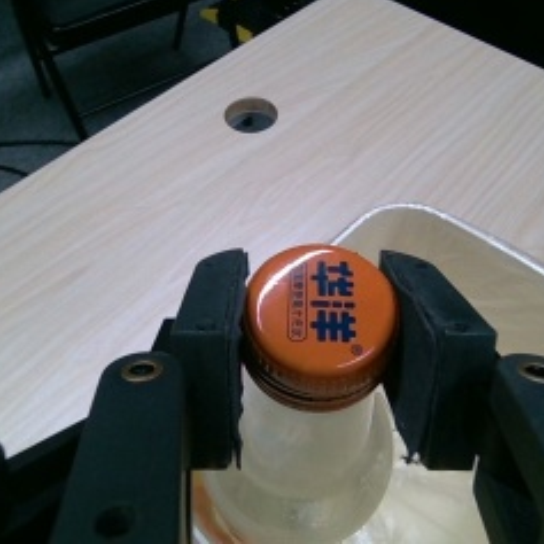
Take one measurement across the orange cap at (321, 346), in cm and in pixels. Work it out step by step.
True span ≈ 3.0 cm
Edge pixels: (321, 246), (321, 409)
Span in pixels = 409 − 246 = 163 px
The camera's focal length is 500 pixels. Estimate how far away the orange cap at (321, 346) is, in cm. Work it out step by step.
Depth = focal length × true span / span in pixels = 500 × 3.0 / 163 = 9.2 cm
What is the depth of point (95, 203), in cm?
40.9
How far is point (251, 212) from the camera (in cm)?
40.2
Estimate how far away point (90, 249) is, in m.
0.385
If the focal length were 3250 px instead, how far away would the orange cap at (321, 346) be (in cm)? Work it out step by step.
Depth = focal length × true span / span in pixels = 3250 × 3.0 / 163 = 59.8 cm
